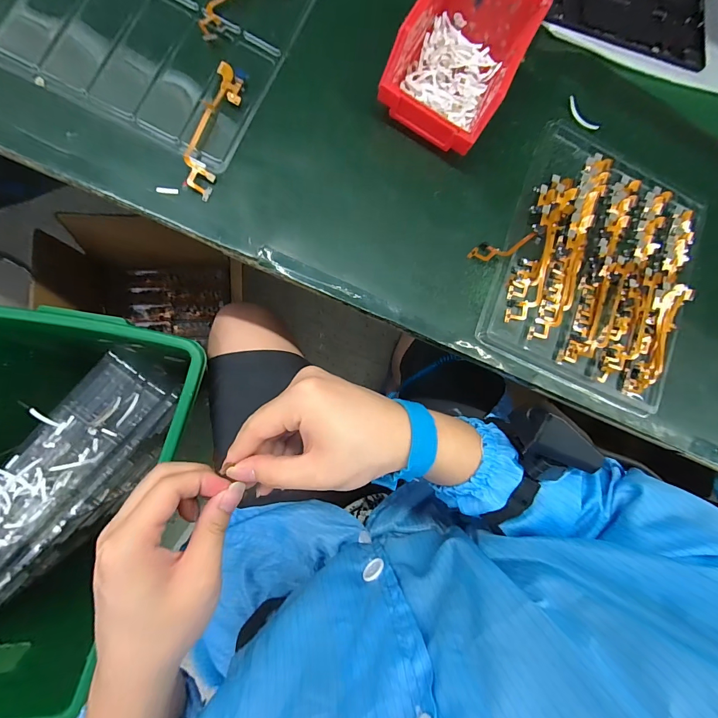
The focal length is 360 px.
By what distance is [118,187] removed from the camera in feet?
1.050

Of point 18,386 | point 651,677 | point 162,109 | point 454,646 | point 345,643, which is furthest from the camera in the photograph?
point 18,386

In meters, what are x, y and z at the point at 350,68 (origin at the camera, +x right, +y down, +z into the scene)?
(-0.009, -0.297, 0.366)

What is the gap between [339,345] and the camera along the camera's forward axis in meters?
1.088

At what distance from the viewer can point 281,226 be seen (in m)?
0.340

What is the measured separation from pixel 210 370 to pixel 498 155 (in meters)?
0.435

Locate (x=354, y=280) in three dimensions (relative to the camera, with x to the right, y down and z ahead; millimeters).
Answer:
(-5, -76, 350)

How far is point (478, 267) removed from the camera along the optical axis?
1.234 feet

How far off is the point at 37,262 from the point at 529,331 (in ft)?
2.946

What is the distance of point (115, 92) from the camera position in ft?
1.064

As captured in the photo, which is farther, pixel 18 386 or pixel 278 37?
pixel 18 386

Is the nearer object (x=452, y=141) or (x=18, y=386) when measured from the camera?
(x=452, y=141)

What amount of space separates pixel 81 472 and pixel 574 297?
61.6 centimetres

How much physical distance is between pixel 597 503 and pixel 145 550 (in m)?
0.305

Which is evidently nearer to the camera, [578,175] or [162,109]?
[162,109]

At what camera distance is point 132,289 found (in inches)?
34.33

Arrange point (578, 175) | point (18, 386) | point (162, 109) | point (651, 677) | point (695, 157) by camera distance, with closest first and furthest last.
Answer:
point (651, 677) → point (162, 109) → point (578, 175) → point (695, 157) → point (18, 386)

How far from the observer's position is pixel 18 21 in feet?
1.044

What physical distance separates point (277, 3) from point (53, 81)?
226 mm

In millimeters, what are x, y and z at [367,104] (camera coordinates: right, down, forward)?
(9, -260, 366)

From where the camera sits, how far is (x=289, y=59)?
0.357 metres

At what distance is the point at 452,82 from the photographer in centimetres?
38.6

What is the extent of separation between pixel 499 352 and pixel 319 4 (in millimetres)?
406
